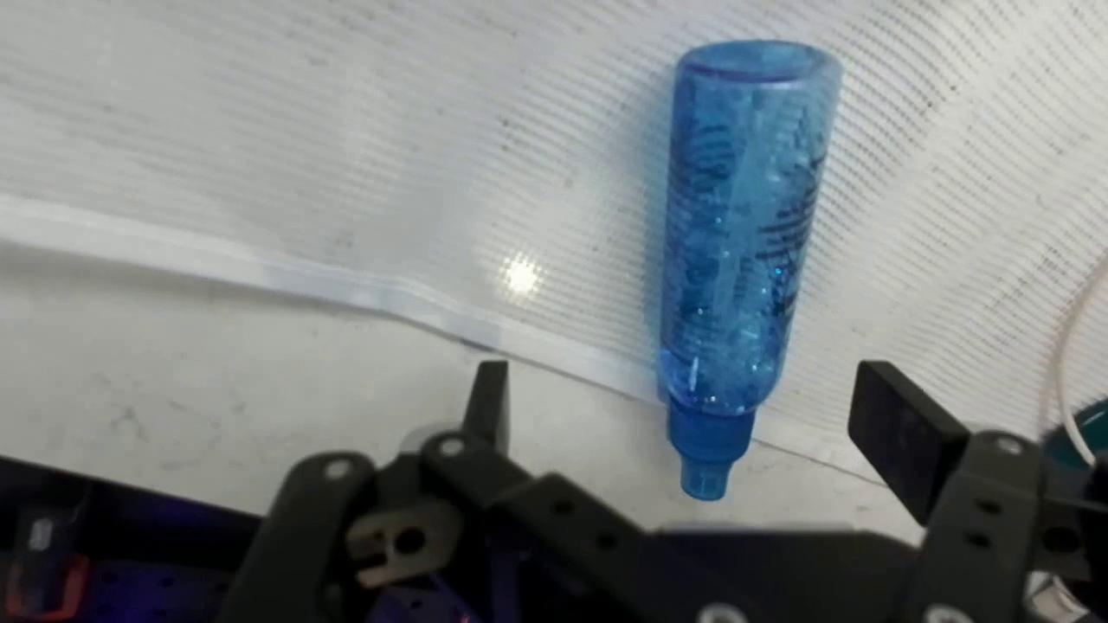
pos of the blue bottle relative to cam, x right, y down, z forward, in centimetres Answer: (3.8, -1.6, 13.0)
